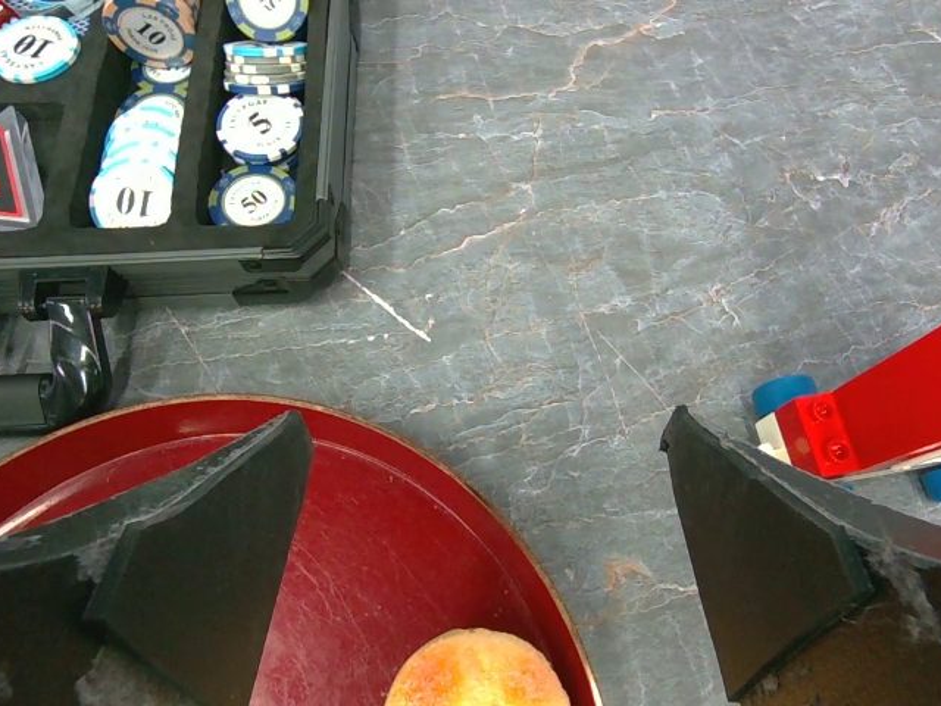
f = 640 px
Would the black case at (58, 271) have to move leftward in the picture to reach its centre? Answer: no
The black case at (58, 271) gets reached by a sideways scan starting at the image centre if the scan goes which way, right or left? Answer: left
